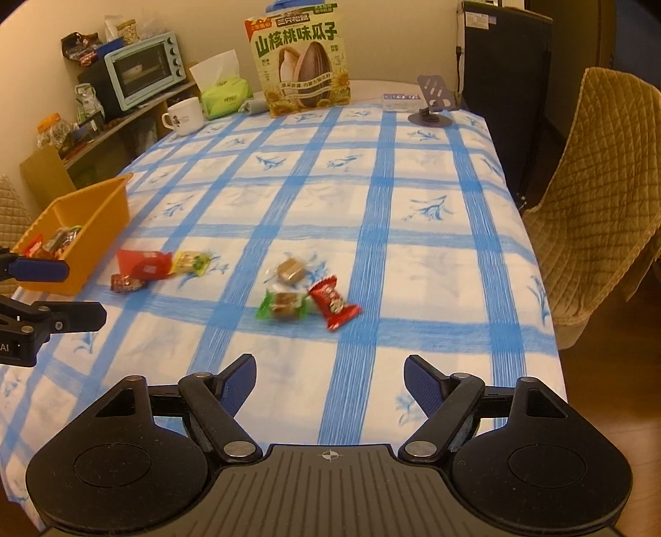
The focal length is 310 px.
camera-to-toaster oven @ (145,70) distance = 96 centimeters.
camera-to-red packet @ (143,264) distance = 28 centimeters.
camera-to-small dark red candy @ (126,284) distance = 29 centimeters.
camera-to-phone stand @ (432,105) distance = 46 centimeters.
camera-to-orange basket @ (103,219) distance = 33 centimeters.
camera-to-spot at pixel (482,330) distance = 22 centimeters.
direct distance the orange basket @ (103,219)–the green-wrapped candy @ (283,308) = 30 centimeters.
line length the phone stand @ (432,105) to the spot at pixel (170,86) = 132 centimeters.
